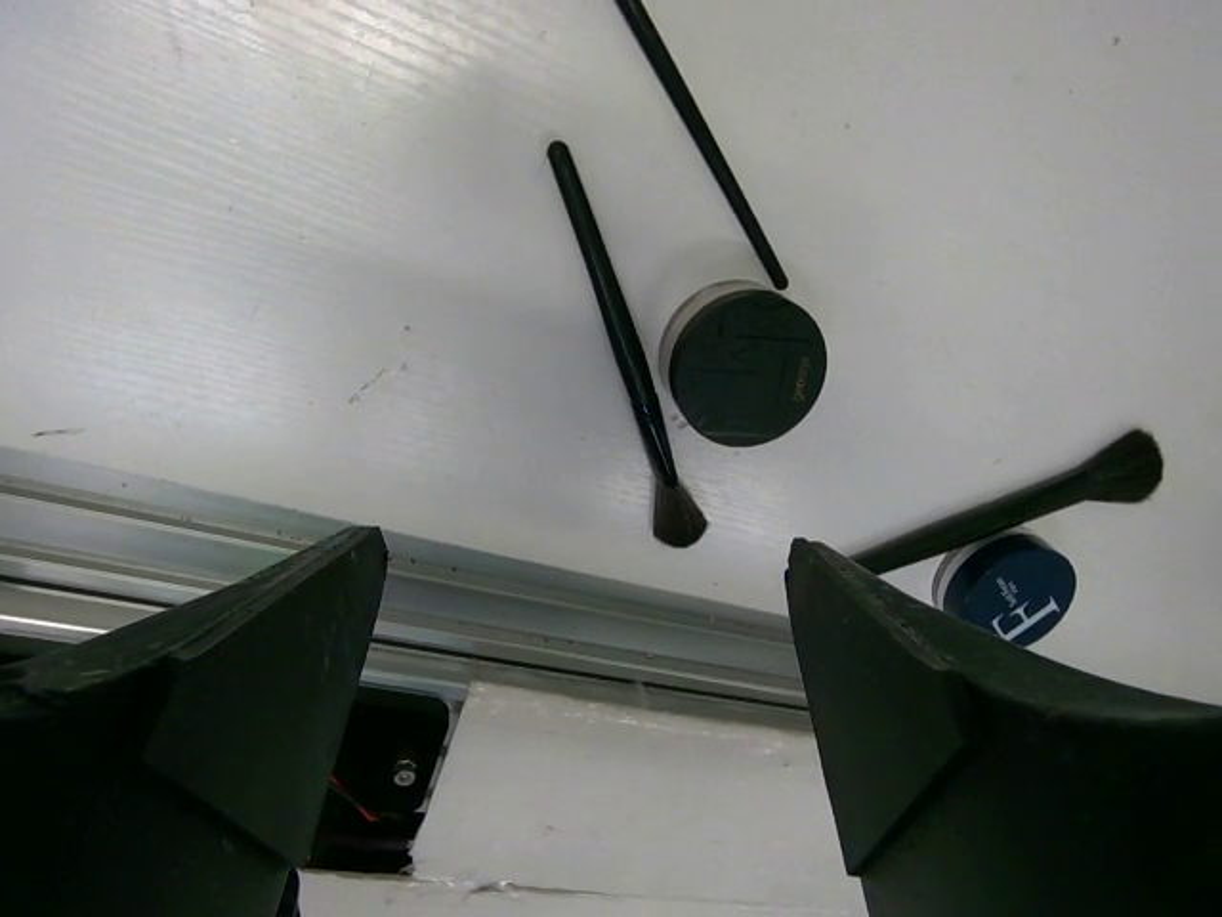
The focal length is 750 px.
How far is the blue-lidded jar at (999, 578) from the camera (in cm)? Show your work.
True size ≈ 6.9 cm
Edge pixels: (948, 554), (1069, 611)
Size in pixels = √((1069 - 948)² + (611 - 554)²) = 134 px
Distance from the camera = focal length × true size / size in pixels = 750 × 6.9 / 134 = 38.6 cm
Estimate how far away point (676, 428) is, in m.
0.324
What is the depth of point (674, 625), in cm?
38.5
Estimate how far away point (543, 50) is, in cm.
25.3
